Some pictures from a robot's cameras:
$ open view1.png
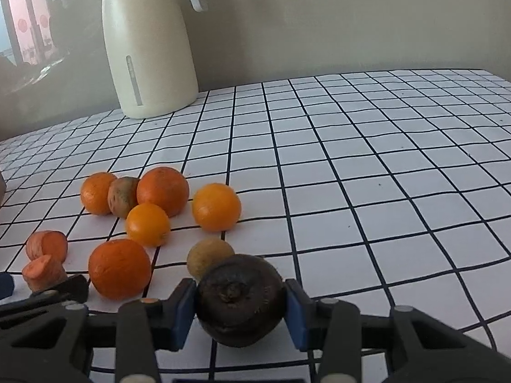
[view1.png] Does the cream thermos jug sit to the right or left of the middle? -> Left.
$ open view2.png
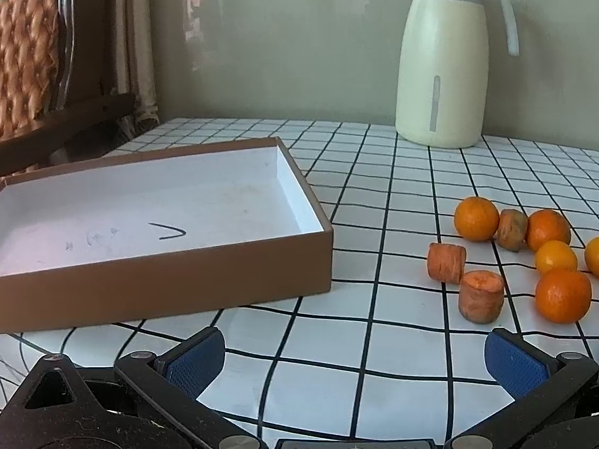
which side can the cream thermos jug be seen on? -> Right.
